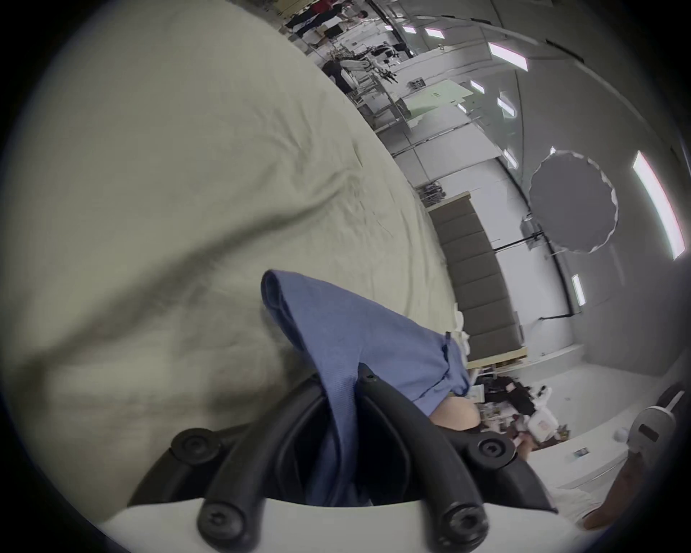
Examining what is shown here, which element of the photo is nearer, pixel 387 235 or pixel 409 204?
pixel 387 235

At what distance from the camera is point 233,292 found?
0.367 feet

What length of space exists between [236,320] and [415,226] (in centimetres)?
70.2

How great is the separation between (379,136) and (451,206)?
3.166 m

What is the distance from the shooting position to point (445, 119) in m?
2.634

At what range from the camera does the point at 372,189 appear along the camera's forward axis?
0.398 metres

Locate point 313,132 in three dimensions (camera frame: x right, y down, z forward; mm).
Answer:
(-48, -216, 254)

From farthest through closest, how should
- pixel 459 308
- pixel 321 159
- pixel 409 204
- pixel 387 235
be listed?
pixel 459 308 > pixel 409 204 > pixel 387 235 > pixel 321 159

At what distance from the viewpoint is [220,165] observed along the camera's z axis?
0.117 m

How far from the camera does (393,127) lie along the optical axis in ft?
10.931

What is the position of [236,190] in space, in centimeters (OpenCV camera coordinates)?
(-8.0, -6.4, 12.7)

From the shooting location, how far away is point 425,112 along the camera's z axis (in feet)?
9.516

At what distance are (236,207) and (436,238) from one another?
4.270ft

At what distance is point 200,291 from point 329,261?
0.424 feet

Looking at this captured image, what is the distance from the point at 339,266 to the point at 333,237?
1.35 inches

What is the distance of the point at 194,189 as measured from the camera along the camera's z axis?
0.323ft

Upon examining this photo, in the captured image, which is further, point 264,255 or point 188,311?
point 264,255

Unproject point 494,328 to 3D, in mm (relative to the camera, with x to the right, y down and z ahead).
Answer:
(864, 294, 958)

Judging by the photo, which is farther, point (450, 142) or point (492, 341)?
point (450, 142)

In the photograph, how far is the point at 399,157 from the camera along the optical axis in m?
3.048

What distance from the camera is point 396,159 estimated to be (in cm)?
307.6

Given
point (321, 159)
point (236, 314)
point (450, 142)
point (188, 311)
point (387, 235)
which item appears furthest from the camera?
point (450, 142)

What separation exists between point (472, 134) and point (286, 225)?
3.710 metres
